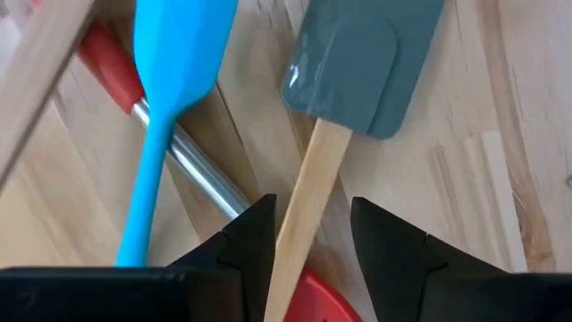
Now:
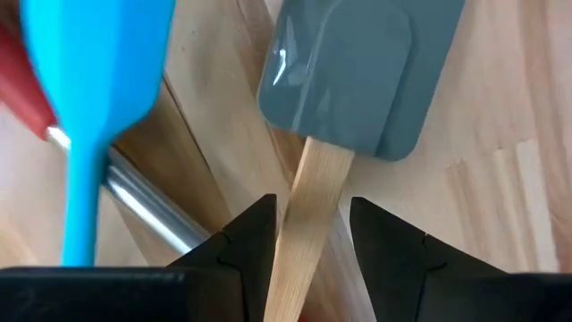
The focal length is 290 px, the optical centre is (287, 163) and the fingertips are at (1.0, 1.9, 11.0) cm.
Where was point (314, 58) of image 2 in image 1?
[323, 64]
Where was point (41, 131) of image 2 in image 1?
[128, 107]
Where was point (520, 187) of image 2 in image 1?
[487, 168]
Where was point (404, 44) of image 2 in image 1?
[390, 53]
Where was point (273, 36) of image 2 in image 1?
[295, 46]
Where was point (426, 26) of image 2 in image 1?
[408, 40]
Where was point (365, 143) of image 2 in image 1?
[361, 123]
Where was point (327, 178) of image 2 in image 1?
[331, 152]
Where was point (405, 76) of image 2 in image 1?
[391, 75]
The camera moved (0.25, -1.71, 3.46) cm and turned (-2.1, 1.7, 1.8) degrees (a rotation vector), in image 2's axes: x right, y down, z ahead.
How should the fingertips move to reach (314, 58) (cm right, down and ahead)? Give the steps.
In image 1: (323, 64)
Lens distortion: small
With the camera's turn undone = (323, 64) rotated by (2.1, -1.7, -1.8) degrees = (311, 51)
Disparity in y = 51 - 58 = -7 px, too small to triangulate
Depth by eye ≈ 9.3 cm
Right of the camera = (x - centre x) * depth / focal length = (314 - 287) * 9.3 / 290 = 0.9 cm
Down from the camera = (y - centre y) * depth / focal length = (58 - 163) * 9.3 / 290 = -3.4 cm
Offset = (right, down, depth) - fingertips = (0.9, -3.4, 9.3) - (1.0, 1.9, 11.0) = (-0.1, -5.3, -1.7) cm
Between the fingers? no
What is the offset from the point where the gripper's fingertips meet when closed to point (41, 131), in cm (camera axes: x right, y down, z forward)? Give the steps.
In image 1: (128, 107)
Lens distortion: small
With the camera's turn undone = (128, 107) rotated by (2.1, -1.7, -1.8) degrees = (113, 100)
Disparity in x = 113 - 41 = 72 px
Pixels from centre = 113 - 287 = -174 px
Depth = (focal length * move right - pixels from centre * move ahead) / disparity = (290 * 0.25 - (-174) * 3.46) / 72 = (72.5 - (-602.04)) / 72 = 674.54 / 72 = 9.4 cm
Right of the camera ≈ -8.1 cm
Down from the camera ≈ -1.1 cm
Offset = (right, down, depth) - fingertips = (-8.1, -1.1, 9.4) - (1.0, 1.9, 11.0) = (-9.1, -3.0, -1.6) cm
Between the fingers? no
